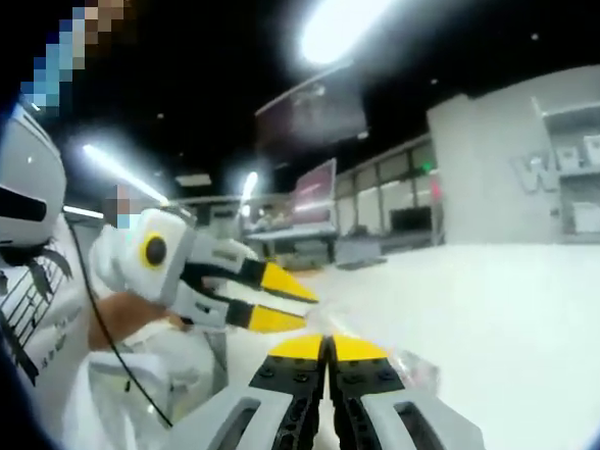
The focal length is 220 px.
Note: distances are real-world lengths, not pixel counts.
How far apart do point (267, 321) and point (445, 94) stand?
3413 mm

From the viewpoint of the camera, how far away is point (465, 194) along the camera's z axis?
212.4 centimetres

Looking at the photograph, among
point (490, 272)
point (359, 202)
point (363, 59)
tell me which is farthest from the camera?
point (359, 202)

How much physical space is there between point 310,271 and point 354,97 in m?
0.608

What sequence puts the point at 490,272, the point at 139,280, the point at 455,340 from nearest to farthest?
the point at 139,280, the point at 455,340, the point at 490,272

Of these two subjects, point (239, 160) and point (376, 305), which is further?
point (239, 160)

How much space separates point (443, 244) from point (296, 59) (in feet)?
9.493

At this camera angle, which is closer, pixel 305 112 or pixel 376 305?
pixel 376 305

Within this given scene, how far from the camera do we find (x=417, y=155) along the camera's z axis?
344.0 centimetres

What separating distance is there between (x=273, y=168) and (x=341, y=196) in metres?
4.574

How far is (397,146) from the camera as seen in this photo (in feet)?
12.294

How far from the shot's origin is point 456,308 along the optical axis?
0.757 ft

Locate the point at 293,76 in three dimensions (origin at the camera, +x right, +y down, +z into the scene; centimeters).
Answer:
(-12.6, -177.6, 214.3)

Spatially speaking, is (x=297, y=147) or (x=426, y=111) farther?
(x=426, y=111)

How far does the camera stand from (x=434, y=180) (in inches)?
98.10

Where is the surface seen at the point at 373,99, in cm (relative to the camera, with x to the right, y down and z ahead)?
(100.2, -181.7, 259.6)

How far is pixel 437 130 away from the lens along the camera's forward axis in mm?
2360

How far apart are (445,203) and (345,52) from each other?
2227mm

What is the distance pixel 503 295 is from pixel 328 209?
0.587m

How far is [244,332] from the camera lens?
24.9 cm

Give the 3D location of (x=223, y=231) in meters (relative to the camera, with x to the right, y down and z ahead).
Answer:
(-1.757, 0.126, 4.792)

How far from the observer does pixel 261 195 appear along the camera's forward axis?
5.046m

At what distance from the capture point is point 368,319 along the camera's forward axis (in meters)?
0.260
